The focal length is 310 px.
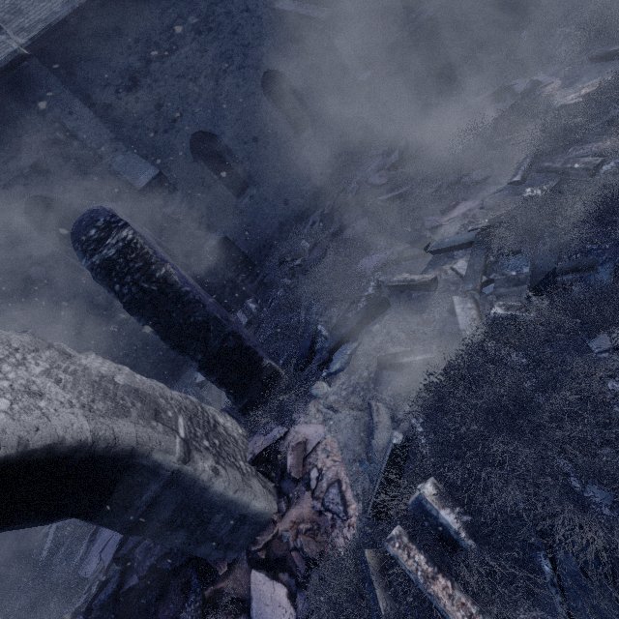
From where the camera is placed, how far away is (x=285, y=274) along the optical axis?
309 inches

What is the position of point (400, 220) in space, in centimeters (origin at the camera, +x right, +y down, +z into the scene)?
(190, -186, 643)

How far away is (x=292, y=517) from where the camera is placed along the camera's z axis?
3.34 metres

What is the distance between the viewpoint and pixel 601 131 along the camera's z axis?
4.22 metres

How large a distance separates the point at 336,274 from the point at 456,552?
4.71 metres

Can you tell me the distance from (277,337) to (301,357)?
92 cm

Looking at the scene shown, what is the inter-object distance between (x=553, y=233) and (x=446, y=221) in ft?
6.24

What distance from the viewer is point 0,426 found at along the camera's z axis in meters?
1.90

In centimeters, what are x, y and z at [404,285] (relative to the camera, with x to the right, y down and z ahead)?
(148, -37, 479)

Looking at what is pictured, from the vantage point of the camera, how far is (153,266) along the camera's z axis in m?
4.55

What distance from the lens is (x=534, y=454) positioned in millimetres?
2256

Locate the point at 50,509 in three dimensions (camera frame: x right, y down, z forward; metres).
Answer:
(-2.02, 1.56, 2.42)

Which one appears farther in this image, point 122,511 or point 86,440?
point 122,511

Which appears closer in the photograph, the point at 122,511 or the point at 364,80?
the point at 122,511

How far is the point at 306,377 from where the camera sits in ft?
16.1

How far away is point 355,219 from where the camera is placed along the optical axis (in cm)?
714

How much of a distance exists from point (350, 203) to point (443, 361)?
515cm

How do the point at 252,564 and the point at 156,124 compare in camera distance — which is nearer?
the point at 252,564

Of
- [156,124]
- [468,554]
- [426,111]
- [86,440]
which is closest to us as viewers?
[468,554]

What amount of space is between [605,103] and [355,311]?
14.7ft

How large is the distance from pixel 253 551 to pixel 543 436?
10.1 ft

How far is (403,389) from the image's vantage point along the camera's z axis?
12.0ft

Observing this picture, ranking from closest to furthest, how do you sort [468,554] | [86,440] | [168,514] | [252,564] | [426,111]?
[468,554] < [86,440] < [168,514] < [252,564] < [426,111]
